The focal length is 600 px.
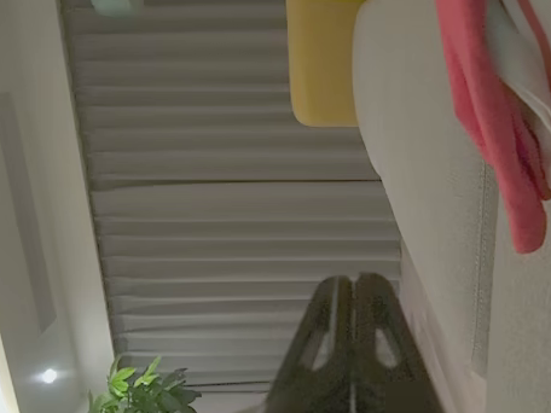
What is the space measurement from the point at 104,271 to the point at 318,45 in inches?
91.36

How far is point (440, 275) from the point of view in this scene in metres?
0.742

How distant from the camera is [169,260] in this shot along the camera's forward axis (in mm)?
4235

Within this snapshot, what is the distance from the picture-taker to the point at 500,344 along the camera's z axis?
39.2cm

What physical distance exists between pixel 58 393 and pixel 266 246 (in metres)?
1.713

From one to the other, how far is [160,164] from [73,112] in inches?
23.89

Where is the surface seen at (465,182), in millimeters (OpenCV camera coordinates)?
(212, -27, 647)

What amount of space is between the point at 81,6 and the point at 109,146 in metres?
0.862

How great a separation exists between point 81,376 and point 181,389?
40.05 inches

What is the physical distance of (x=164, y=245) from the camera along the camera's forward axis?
13.815 ft

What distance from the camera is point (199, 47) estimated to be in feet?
12.715

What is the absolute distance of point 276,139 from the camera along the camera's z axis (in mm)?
3974

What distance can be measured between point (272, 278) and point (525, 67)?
159.10 inches

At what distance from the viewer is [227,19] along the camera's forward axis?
381.8cm

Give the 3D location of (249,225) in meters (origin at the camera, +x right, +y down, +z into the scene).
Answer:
(-0.170, 0.132, 4.130)

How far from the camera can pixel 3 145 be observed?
364.1 cm

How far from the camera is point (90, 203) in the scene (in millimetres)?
4096

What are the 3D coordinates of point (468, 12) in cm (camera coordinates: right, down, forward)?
(6.5, -6.5, 19.7)
